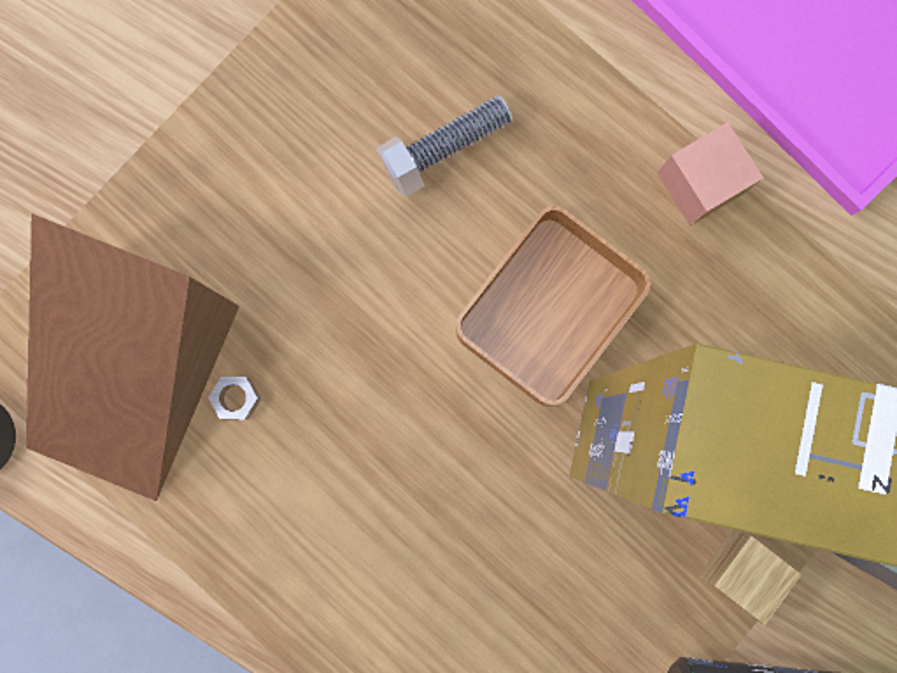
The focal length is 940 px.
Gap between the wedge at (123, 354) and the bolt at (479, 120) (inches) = 4.8
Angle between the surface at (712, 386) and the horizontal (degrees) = 0
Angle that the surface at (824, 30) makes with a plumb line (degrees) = 90
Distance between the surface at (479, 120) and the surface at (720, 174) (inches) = 5.8
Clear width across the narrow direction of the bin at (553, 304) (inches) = 3.0
